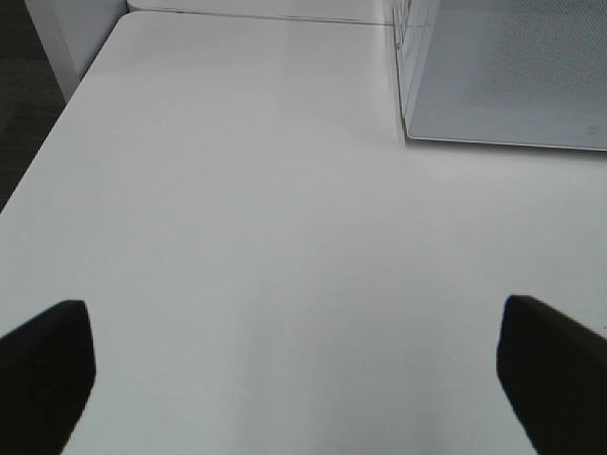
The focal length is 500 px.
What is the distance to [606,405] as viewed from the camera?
0.09m

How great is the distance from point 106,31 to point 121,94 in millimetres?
132

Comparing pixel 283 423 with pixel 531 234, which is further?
pixel 531 234

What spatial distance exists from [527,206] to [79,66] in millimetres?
501

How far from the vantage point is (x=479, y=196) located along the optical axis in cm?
46.9

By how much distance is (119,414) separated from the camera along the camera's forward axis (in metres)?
0.34

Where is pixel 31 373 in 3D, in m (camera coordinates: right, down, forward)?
(-0.050, 0.027, 0.095)

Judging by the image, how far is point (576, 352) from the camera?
0.10 metres

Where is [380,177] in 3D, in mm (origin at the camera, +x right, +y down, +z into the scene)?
(74, -48, 482)

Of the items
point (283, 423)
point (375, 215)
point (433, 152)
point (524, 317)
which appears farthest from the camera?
point (433, 152)

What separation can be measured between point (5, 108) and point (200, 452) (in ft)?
4.87

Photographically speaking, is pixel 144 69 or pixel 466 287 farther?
pixel 144 69

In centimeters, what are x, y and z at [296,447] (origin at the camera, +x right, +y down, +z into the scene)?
(-0.4, 14.0, 33.4)

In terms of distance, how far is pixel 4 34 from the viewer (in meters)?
1.70

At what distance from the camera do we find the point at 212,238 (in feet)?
1.43

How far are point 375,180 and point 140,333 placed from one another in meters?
0.25

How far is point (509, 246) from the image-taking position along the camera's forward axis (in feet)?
1.43

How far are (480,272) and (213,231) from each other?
0.23 m

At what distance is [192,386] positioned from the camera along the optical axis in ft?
1.17

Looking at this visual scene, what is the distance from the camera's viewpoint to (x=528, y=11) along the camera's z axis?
38.7cm

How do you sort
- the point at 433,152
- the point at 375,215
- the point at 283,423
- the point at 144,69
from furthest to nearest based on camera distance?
the point at 144,69 > the point at 433,152 > the point at 375,215 > the point at 283,423

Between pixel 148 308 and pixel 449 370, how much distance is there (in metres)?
0.23

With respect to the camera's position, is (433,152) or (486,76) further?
(433,152)
